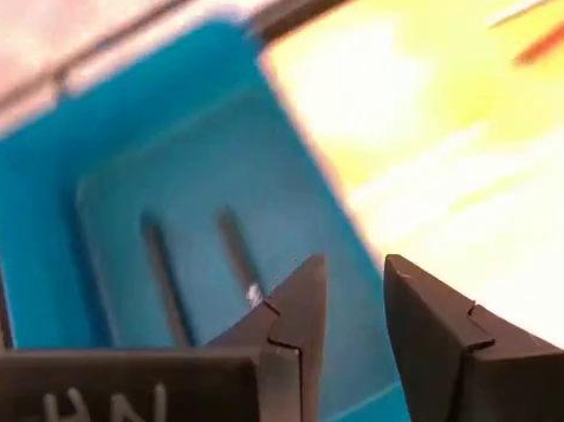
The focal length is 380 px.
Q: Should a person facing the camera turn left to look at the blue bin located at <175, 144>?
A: No
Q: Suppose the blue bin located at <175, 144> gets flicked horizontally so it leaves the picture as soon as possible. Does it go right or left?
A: Left
